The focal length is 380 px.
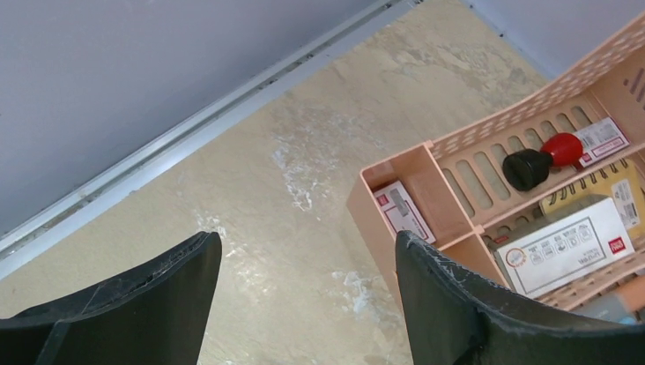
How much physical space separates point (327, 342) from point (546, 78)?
0.40 m

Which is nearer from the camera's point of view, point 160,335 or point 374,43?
point 160,335

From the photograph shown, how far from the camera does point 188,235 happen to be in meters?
0.36

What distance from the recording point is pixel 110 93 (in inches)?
13.72

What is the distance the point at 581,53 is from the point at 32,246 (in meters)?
0.62

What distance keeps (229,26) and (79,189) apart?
233 mm

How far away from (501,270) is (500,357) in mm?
303

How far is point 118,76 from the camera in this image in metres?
0.34

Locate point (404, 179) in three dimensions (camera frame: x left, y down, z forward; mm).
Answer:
(-83, -3, 379)

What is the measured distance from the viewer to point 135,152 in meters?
0.42

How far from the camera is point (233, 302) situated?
0.35m

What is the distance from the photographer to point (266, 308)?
0.35m

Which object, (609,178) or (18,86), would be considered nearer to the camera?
(18,86)

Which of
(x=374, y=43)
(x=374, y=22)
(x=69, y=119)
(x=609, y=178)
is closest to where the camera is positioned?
(x=69, y=119)

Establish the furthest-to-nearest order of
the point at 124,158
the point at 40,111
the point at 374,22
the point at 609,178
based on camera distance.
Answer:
the point at 374,22 → the point at 124,158 → the point at 609,178 → the point at 40,111

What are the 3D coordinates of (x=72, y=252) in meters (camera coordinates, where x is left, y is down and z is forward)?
(0.233, 0.065, 0.354)

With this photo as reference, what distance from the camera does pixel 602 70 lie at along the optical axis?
1.198ft

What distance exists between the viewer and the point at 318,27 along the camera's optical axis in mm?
472

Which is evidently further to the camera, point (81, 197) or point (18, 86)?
point (81, 197)

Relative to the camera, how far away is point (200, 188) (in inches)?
15.01

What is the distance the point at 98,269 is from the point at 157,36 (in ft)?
0.72

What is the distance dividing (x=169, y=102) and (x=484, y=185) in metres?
0.35

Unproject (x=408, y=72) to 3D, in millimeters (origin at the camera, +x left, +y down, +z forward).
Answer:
(-101, -129, 443)
